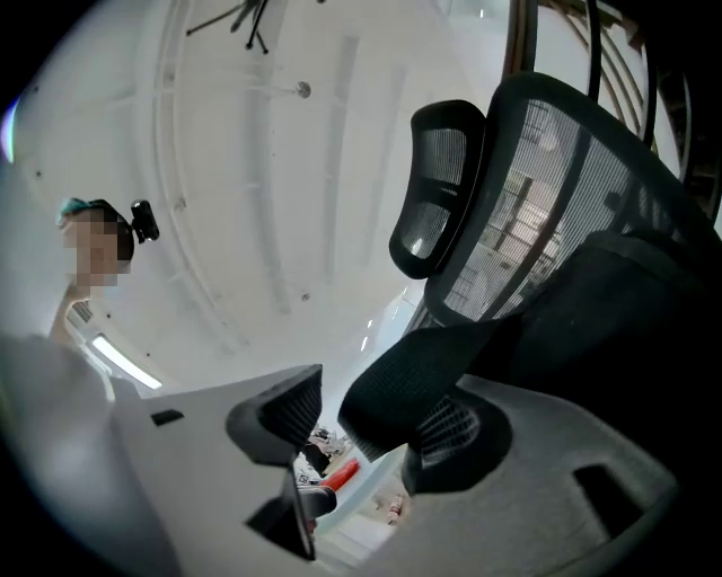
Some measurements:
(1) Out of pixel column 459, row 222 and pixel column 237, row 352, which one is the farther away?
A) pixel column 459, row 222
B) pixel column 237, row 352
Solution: B) pixel column 237, row 352
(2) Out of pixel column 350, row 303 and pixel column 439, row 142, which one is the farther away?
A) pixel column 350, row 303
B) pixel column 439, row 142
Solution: A) pixel column 350, row 303
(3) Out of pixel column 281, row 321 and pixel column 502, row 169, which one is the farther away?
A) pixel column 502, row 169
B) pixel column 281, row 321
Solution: B) pixel column 281, row 321
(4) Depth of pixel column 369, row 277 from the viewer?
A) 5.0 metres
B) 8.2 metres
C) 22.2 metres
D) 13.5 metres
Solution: A) 5.0 metres
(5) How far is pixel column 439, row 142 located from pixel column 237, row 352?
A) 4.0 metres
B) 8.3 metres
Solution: A) 4.0 metres
